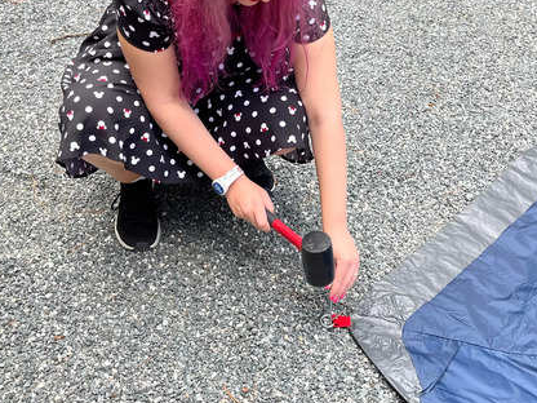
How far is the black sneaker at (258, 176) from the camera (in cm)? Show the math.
Opposite edges: (245, 161), (273, 189)
True span across the line of sight: about 9.1 cm
Span in pixels = sqrt((273 - 245)^2 + (189 - 161)^2) = 40 px
Focal length: about 720 px
Depth = focal length * true span / span in pixels = 720 * 9.1 / 40 = 163.8 cm
